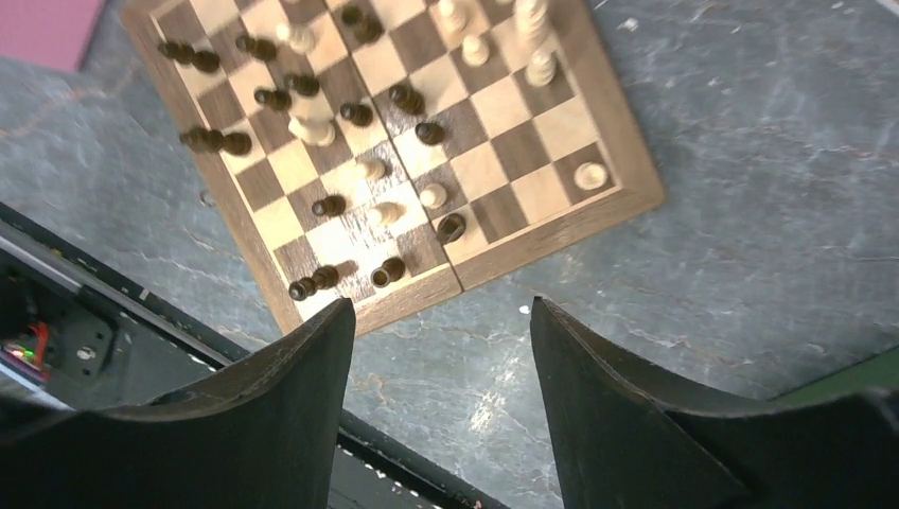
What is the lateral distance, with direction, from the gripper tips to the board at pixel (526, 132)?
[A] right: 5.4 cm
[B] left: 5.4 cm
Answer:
A
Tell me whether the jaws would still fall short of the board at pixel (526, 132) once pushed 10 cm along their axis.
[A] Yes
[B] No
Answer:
A
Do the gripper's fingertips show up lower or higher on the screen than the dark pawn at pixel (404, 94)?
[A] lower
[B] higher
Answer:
A
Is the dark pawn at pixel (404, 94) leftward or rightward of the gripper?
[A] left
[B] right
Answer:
A
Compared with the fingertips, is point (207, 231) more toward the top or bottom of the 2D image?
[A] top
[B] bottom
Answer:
A
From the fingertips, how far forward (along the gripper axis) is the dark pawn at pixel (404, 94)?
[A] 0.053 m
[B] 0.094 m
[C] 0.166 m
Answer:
C
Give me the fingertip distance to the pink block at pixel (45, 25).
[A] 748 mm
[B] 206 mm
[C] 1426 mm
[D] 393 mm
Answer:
D
